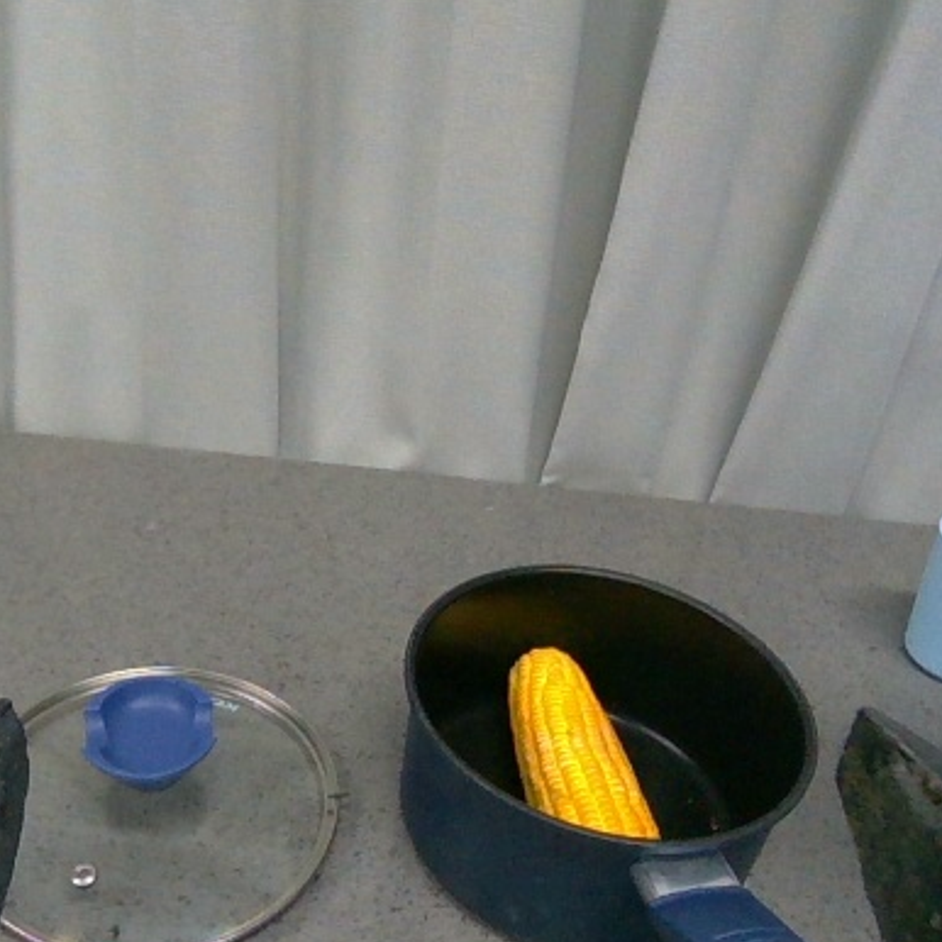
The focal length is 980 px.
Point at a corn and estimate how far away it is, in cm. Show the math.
Position in the image: (577, 777)
Endpoints: (522, 775), (616, 734)
Apparent span = √((616 − 522)² + (775 − 734)²) = 103 px
Actual span ≈ 4.6 cm
Distance from the camera = focal length × actual span / apparent span = 980 × 4.6 / 103 = 43.8 cm
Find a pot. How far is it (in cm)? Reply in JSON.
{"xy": [713, 721], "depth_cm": 46.7}
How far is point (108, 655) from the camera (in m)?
0.541
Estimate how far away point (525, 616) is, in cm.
48.6
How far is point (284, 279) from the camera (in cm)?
67.0
